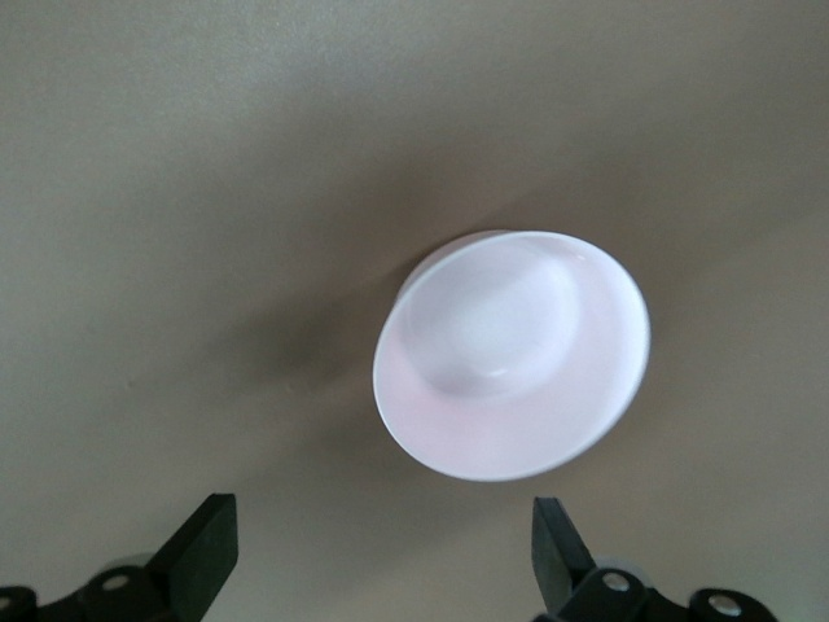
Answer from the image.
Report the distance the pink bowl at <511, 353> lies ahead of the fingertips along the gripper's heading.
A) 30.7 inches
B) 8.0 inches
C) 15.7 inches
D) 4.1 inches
D)
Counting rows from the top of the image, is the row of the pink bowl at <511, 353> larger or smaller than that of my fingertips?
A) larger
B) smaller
B)
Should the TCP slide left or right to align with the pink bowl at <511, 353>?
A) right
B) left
A)
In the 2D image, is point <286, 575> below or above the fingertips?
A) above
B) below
B)
